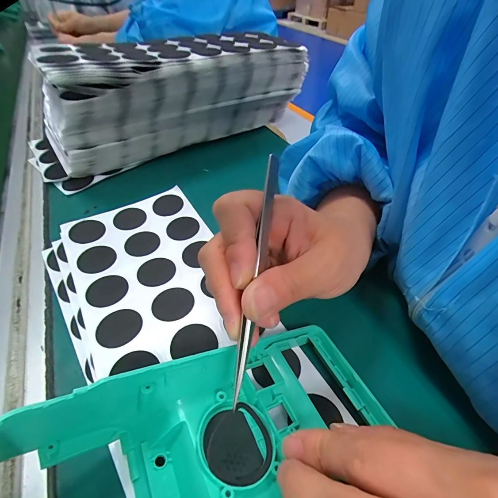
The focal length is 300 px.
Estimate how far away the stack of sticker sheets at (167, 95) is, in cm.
36.9
